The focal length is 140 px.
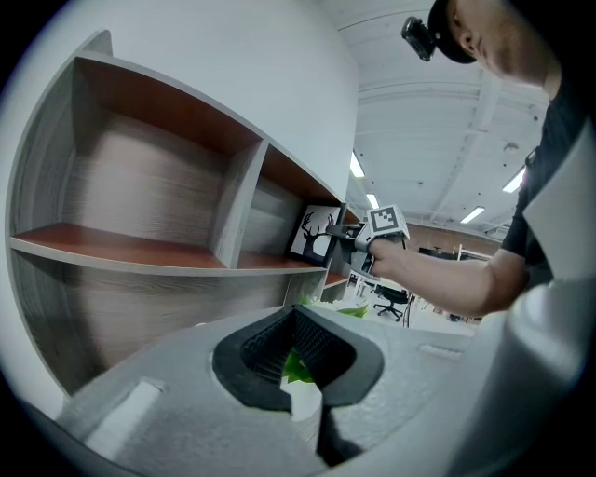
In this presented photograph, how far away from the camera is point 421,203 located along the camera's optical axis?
3.20 m

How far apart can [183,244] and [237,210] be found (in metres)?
0.15

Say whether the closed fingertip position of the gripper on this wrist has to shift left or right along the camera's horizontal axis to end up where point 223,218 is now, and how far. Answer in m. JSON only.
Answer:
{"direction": "left", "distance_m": 0.132}

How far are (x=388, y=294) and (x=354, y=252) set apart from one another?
9.112ft

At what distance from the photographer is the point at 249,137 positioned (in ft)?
0.62

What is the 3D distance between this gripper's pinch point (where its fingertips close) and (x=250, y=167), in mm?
193

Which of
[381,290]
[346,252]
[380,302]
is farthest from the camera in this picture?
[380,302]

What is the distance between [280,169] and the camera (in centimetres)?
28.5

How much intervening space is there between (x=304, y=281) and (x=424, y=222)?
5.32 m

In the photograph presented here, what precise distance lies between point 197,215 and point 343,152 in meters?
0.75

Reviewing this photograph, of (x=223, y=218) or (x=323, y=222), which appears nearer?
(x=223, y=218)

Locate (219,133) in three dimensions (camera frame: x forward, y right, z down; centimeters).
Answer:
(18.2, -12.5, -16.8)

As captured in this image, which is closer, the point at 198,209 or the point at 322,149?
the point at 198,209

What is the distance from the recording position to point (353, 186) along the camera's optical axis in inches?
144.78

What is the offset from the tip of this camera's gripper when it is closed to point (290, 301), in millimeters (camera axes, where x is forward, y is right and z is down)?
(385, -30, 187)

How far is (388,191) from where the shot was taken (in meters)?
3.30

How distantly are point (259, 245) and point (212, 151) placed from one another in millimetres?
258

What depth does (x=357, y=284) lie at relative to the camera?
2.37 m

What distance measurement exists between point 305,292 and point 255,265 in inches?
10.53

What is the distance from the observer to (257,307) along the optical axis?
417 mm

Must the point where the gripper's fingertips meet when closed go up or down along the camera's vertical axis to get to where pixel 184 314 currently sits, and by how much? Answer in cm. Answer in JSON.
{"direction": "down", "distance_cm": 12.8}

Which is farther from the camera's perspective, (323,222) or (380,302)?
(380,302)

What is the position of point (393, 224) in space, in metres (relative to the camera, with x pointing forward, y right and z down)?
(0.249, 0.195, -0.024)

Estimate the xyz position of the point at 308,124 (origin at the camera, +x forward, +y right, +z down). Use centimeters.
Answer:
(44.8, 4.8, -42.6)

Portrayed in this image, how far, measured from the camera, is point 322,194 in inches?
15.36

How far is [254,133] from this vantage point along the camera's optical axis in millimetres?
178

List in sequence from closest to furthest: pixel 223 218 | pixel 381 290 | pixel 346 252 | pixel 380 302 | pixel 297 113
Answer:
pixel 223 218, pixel 346 252, pixel 297 113, pixel 381 290, pixel 380 302
